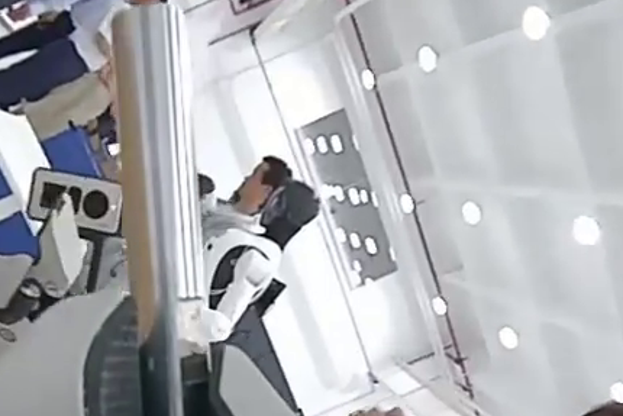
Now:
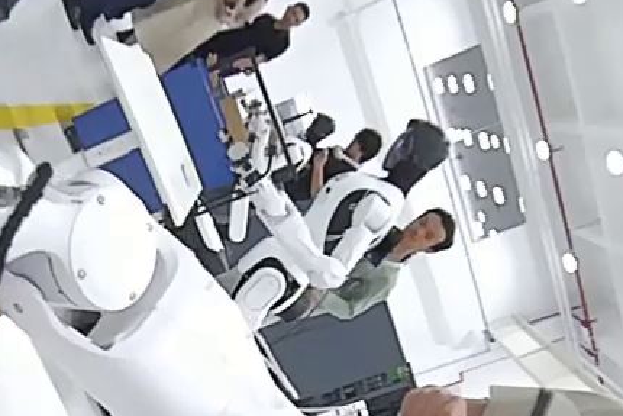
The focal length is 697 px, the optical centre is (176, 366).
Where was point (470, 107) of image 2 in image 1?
[339, 166]
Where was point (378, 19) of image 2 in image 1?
[250, 86]
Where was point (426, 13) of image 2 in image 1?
[294, 80]
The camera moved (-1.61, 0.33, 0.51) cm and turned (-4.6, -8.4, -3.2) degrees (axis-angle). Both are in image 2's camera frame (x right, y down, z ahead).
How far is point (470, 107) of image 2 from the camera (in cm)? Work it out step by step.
In image 1: (339, 166)
Lens distortion: small
Corrected for the turn = (339, 166) rotated by (4.6, 8.4, 3.2) degrees = (471, 105)
Shift in y = 105 - 107 = -2 px, too small to triangulate
Depth ≈ 600.2 cm
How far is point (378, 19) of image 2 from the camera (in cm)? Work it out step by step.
In image 1: (250, 86)
Lens distortion: too large to triangulate
Depth ≈ 601.7 cm
